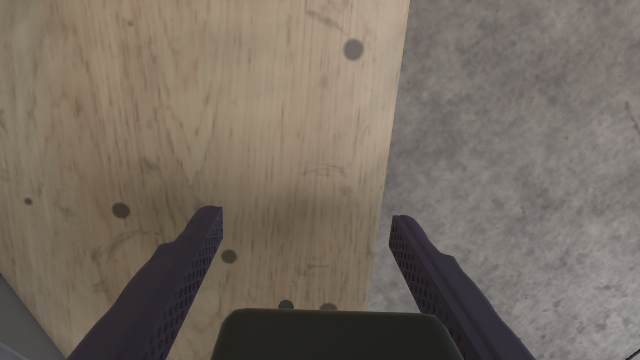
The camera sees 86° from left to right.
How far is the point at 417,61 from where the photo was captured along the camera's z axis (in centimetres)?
107.5

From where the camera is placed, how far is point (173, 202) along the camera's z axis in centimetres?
23.3

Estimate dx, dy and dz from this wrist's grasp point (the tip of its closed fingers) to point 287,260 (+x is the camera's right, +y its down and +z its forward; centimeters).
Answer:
(-1.8, 3.6, 8.4)

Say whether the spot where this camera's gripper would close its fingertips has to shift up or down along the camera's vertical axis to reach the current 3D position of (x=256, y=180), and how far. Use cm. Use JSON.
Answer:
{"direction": "up", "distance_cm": 2.2}

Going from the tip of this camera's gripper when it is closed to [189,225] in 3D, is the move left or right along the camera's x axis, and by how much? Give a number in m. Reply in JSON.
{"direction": "left", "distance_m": 0.048}

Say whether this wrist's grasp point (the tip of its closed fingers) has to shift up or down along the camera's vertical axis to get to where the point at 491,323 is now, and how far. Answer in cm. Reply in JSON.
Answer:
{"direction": "down", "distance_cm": 1.7}

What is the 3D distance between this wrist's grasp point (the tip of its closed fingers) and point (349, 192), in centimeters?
7.6

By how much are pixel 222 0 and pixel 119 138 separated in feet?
0.351

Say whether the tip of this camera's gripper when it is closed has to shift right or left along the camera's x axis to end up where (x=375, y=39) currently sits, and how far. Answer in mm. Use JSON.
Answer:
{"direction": "right", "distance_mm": 39}

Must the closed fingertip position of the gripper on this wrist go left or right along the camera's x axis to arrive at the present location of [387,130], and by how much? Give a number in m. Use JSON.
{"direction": "right", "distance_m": 0.050}

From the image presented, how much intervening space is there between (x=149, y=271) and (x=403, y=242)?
3.87 inches

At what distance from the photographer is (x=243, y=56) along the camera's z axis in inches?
8.14

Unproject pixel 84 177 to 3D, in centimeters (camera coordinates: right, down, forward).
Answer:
(-15.4, -0.2, 22.5)

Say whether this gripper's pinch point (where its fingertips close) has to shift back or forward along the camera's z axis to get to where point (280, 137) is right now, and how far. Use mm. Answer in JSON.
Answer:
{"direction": "forward", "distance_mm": 56}

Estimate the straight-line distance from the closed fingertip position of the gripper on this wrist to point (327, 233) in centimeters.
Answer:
8.1

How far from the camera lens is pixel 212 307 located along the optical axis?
26.1 centimetres

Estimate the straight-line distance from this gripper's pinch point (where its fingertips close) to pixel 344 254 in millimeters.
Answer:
94

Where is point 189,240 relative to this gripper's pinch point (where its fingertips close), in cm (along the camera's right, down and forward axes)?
(-4.2, 0.0, -4.0)

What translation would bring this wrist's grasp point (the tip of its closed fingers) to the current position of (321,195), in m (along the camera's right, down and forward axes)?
(0.007, -0.012, 0.070)

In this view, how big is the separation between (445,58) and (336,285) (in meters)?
1.012
